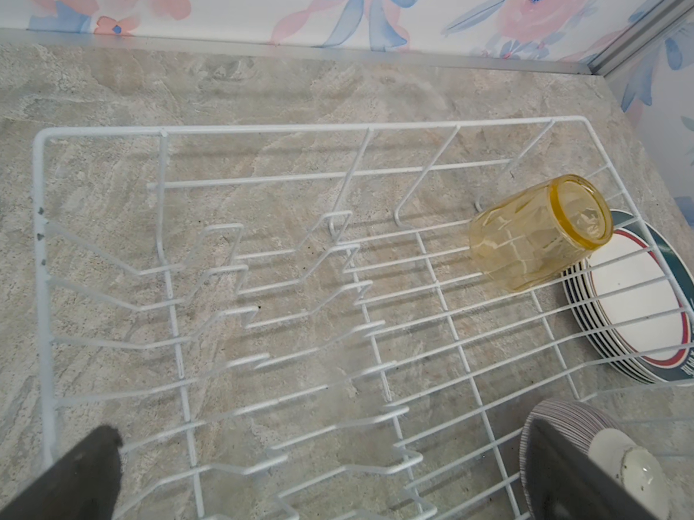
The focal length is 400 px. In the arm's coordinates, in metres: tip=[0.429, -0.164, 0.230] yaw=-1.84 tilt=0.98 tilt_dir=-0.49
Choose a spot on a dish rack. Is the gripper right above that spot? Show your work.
Dish rack: at (271, 316)
Where the gripper would land: (215, 443)
Offset right in the image ≈ 0.037 m
Offset up in the image ≈ 0.085 m
Image right, in the arm's axes = (cos(yaw), sin(yaw)) = (cos(-1.84), sin(-1.84)) = (-0.266, -0.964)
Image up, in the arm's axes = (-sin(yaw), cos(yaw)) = (0.964, -0.266)
Move = offset right * image right + offset up * image up = 0.037 * (-0.266, -0.964) + 0.085 * (0.964, -0.266) = (0.072, -0.058) m
Target = tip + move = (0.429, -0.164) + (0.072, -0.058) = (0.501, -0.222) m
Distance to move = sqrt(0.072^2 + (-0.058)^2) = 0.092 m
Lined up (within 0.02 m)? 0.092 >= 0.02, so no
